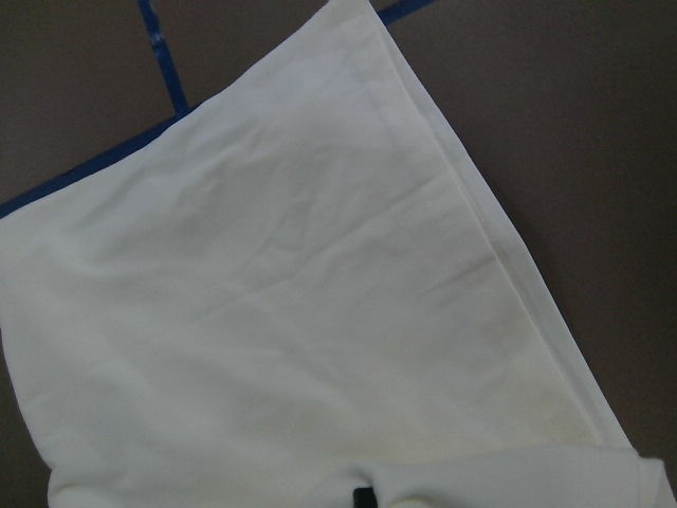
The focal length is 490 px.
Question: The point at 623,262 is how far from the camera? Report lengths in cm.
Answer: 24.8 cm.

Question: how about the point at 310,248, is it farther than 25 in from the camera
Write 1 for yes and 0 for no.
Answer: 0

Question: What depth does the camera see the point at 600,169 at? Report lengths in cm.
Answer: 25.4 cm.

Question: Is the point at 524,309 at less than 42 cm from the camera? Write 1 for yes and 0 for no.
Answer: 1

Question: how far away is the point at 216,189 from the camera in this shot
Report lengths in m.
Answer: 0.302 m.

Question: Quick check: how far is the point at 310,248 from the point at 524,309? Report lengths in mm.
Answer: 122 mm.

